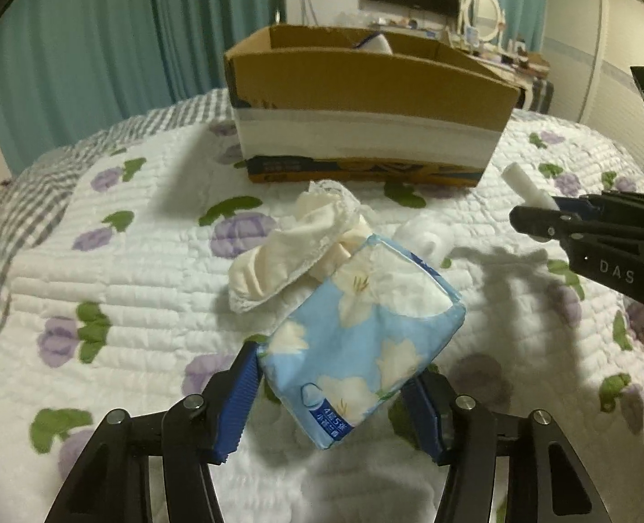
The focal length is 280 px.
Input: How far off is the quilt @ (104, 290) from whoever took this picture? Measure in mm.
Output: Approx. 149 mm
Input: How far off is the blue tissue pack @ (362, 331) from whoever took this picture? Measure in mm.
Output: Approx. 92 mm
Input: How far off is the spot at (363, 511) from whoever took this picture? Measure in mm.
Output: Approx. 87 mm
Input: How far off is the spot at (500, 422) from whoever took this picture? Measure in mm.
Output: Approx. 63 mm
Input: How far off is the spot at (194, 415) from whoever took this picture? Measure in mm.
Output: Approx. 65 mm
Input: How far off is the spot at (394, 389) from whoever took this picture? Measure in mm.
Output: Approx. 84 mm
